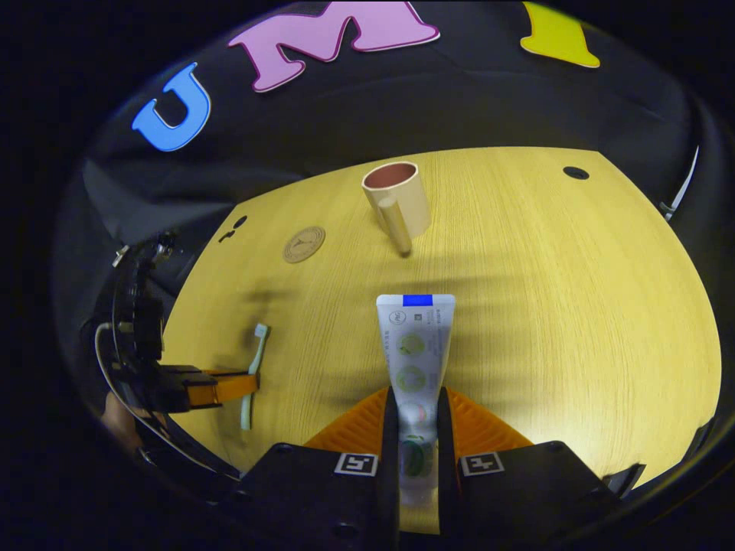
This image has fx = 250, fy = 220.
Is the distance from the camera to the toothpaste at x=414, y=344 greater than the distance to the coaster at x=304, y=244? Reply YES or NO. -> NO
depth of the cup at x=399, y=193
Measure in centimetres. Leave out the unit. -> 29
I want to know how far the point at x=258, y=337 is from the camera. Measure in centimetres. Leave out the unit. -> 35
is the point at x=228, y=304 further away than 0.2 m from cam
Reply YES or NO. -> YES
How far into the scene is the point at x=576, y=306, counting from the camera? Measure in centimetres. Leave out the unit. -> 19
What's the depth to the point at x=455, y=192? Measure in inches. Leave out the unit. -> 15
